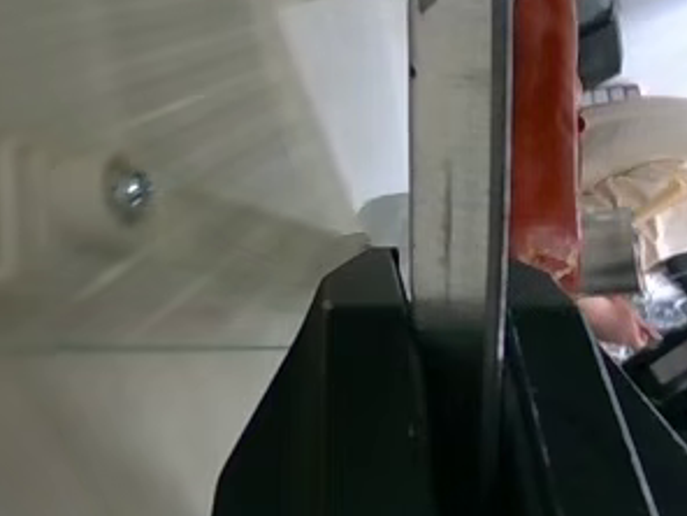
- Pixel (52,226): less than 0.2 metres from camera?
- Yes
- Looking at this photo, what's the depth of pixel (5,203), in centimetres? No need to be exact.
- 15 centimetres
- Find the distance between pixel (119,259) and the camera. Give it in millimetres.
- 171 millimetres
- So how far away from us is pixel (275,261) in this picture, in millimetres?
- 231 millimetres
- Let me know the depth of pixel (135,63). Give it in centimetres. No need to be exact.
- 18 centimetres
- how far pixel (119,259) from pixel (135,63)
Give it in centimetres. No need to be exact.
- 4 centimetres
